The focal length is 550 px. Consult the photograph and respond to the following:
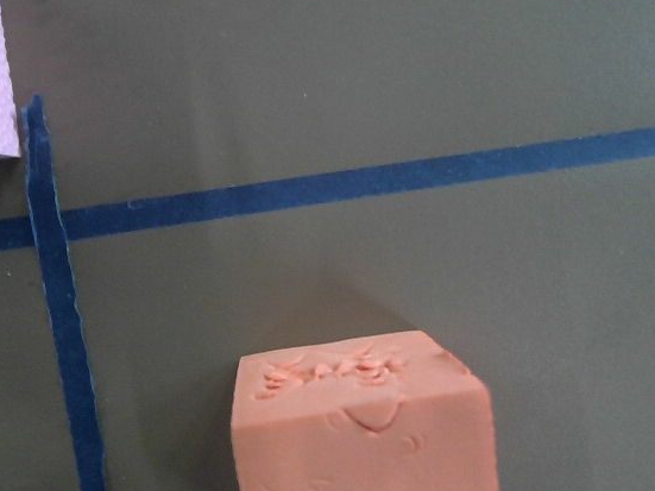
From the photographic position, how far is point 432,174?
0.186 meters

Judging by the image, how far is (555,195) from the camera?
0.192m

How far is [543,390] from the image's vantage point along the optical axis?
19.8 centimetres

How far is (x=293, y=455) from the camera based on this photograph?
127mm

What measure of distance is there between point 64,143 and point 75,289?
0.152 ft

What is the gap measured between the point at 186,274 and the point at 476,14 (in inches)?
5.05

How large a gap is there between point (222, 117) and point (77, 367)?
0.093 m

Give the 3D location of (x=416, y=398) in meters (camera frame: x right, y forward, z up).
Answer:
(0.021, 0.130, -0.036)

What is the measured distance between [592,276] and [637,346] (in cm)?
3.2

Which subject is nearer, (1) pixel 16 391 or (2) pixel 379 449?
(2) pixel 379 449

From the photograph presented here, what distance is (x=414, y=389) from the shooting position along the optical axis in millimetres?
134

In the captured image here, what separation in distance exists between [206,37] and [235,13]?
0.040ft

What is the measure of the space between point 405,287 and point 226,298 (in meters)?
0.060

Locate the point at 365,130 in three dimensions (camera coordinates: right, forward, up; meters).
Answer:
(0.013, 0.181, 0.038)

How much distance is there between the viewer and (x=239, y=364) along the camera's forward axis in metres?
0.176

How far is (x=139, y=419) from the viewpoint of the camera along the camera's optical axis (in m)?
0.181

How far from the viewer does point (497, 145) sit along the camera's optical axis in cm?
18.7

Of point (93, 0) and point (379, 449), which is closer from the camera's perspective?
point (379, 449)

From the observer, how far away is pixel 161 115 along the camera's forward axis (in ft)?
0.567

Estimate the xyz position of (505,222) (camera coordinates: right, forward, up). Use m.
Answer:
(0.061, 0.190, 0.008)
